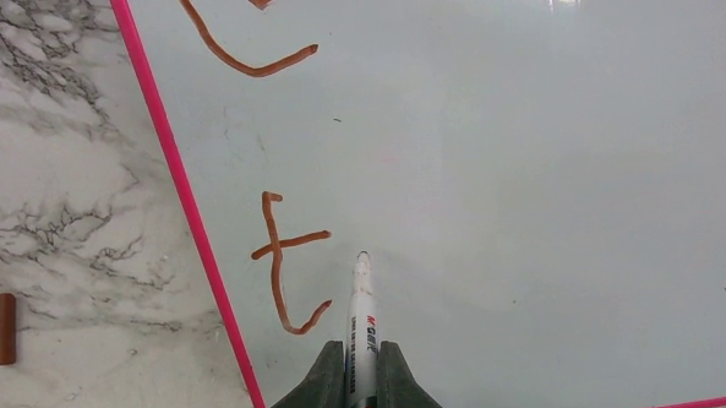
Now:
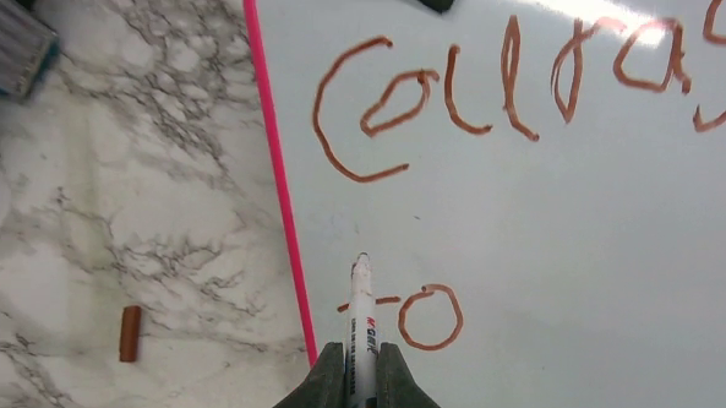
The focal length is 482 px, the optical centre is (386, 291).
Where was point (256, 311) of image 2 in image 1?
[163, 284]
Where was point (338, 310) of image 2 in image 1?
[252, 258]
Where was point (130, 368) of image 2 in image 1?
[9, 371]
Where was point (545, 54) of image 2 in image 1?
out of view
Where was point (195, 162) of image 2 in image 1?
[64, 109]
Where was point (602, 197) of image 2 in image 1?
[569, 71]
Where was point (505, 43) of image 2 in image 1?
out of view
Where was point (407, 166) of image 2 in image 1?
[314, 47]
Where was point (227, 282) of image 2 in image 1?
[122, 252]
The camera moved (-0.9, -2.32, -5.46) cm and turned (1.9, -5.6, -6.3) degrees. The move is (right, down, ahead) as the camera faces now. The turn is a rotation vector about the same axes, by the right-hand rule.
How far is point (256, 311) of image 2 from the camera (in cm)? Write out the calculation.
In image 1: (163, 284)
Lens distortion: small
Without the rotation = (163, 284) rotated by (-1.9, 5.6, 6.3) degrees = (219, 279)
Disparity in x = 219 − 256 = -37 px
Pixels from centre = 219 − 386 = -167 px
Depth = (focal length × move right − pixels from centre × move ahead) ÷ disparity = (482 × (-0.9) − (-167) × (-5.46)) ÷ (-37) = (-433.8 − 911.82) ÷ (-37) = -1345.62 ÷ (-37) = 36.4 cm
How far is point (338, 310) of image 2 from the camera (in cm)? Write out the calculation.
In image 1: (252, 258)
Lens distortion: small
Without the rotation = (252, 258) rotated by (-1.9, 5.6, 6.3) degrees = (305, 263)
Disparity in y = 263 − 310 = -47 px
Pixels from centre = 263 − 291 = -28 px
Depth = (focal length × move down − pixels from centre × move ahead) ÷ disparity = (482 × (-2.32) − (-28) × (-5.46)) ÷ (-47) = (-1118.24 − 152.88) ÷ (-47) = -1271.12 ÷ (-47) = 27.0 cm
